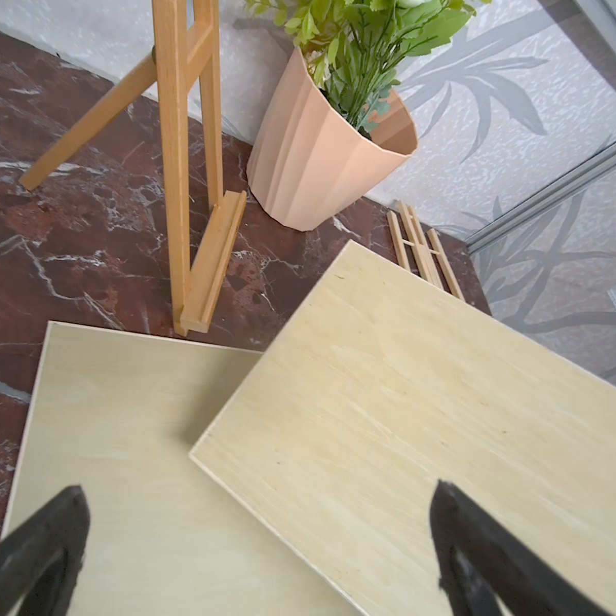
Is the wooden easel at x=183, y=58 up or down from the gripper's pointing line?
up
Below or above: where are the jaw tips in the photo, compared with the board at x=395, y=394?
below
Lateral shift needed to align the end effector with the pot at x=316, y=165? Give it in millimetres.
74mm right
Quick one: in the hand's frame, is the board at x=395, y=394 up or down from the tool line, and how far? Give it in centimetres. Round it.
12cm down
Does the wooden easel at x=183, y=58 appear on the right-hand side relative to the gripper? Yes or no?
no
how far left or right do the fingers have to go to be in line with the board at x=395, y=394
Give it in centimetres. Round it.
13cm right
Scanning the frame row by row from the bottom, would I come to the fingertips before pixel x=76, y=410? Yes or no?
yes
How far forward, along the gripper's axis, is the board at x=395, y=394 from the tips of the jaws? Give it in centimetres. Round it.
19cm
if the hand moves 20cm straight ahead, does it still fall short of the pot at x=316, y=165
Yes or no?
yes
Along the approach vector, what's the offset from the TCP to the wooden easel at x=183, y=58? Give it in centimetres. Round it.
20cm
